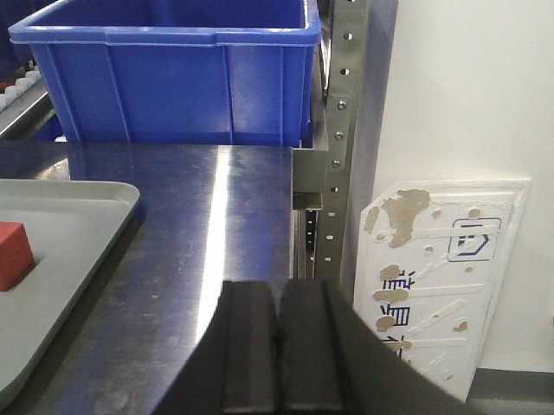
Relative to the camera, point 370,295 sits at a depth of 34.5in.
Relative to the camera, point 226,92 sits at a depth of 20.4in.
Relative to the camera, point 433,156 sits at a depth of 30.4in.
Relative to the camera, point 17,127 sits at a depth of 24.4in.
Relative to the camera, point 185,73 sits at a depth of 19.9in.
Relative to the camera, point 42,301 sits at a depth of 11.5in.
